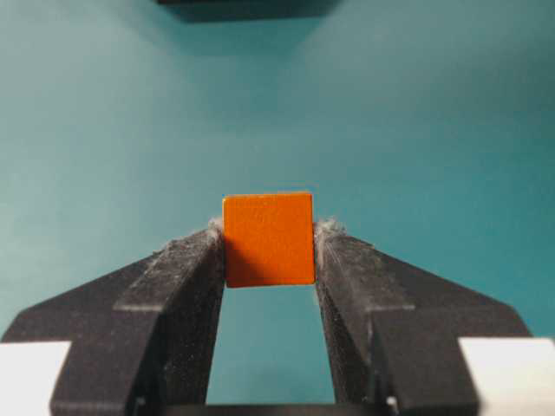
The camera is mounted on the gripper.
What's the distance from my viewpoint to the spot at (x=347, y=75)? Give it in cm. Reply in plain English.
That's 31 cm.
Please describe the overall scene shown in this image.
An orange, square-faced block sits between the two dark fingers of a gripper, which extend from the bottom of the view. The background is a largely plain teal surface, with part of a dark object visible at the top edge. White areas appear at the lower left and lower right, beside the gripper.
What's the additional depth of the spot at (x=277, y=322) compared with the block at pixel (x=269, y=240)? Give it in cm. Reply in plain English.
Estimated 12 cm.
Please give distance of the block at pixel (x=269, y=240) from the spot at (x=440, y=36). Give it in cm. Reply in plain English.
My estimate is 22 cm.
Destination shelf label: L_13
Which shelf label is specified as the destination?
L_13
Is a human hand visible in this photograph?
No, no human hand is visible in the photograph.
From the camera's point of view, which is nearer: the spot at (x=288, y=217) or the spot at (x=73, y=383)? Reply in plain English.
Going with the spot at (x=73, y=383).
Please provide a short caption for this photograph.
A dark gripper is positioned around an orange block above a teal surface.
